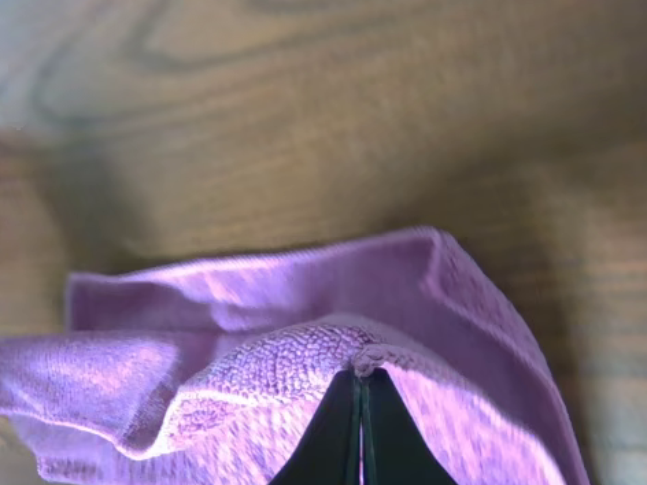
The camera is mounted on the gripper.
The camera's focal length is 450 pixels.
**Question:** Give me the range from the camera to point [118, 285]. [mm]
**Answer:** 278 millimetres

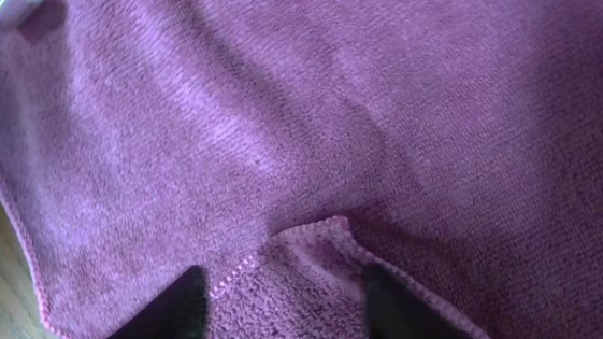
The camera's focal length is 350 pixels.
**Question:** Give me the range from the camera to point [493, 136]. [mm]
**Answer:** 121 millimetres

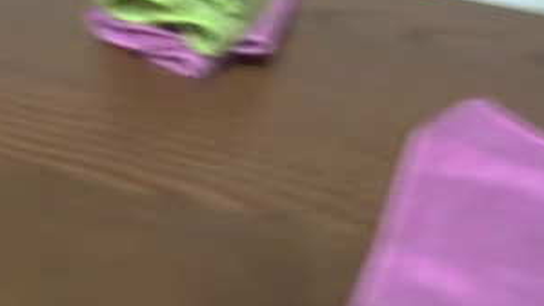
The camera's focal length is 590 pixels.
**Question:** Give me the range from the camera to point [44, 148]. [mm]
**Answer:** 356 millimetres

